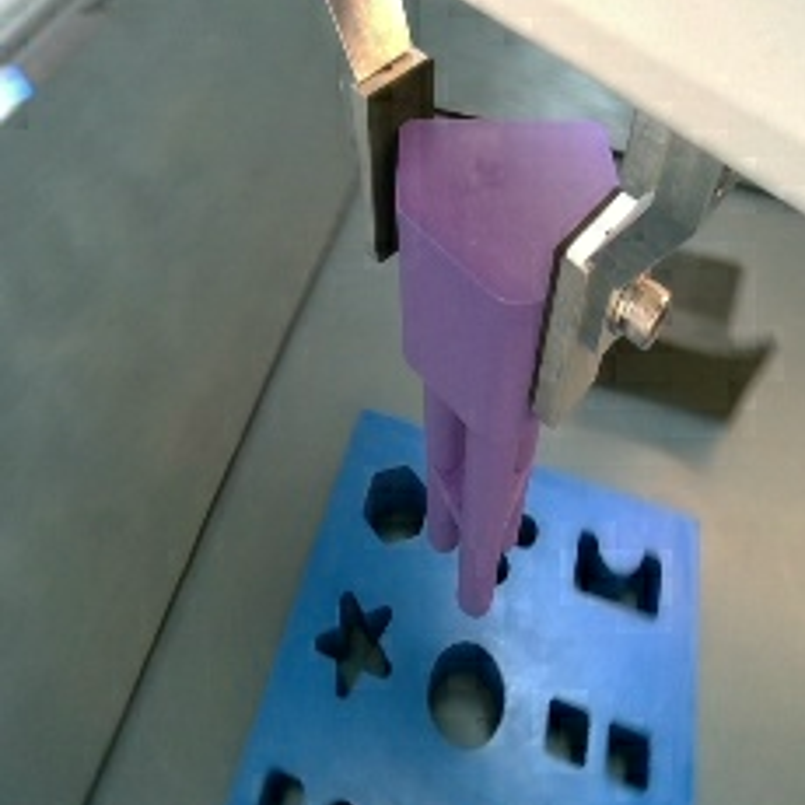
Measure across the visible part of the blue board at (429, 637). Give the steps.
Physical size ~ 23.5 cm
Endpoints: (285, 635), (695, 642)
Size in pixels = sqrt((695 - 285)**2 + (642 - 635)**2) = 410 px
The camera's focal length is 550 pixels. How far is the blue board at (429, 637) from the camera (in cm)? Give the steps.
Distance from the camera = focal length * physical size / size in pixels = 550 * 23.5 / 410 = 31.5 cm
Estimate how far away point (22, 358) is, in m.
0.30
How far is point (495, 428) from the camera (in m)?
0.16
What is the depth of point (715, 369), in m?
0.40
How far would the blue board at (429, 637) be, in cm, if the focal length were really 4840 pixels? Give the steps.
Distance from the camera = focal length * physical size / size in pixels = 4840 * 23.5 / 410 = 277.4 cm
